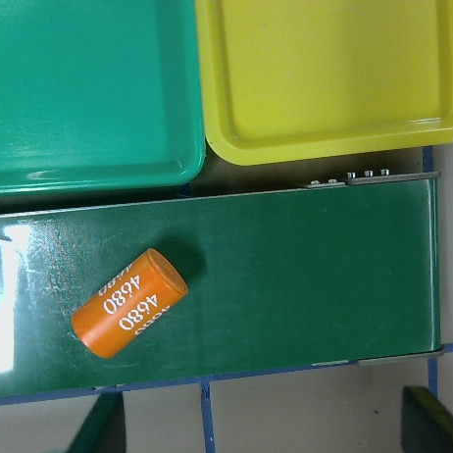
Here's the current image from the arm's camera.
- forward distance from the jaw tips along the gripper's axis to the orange cylinder at (149, 286) (cm): 18
- the orange cylinder at (149, 286) left/right of gripper: left
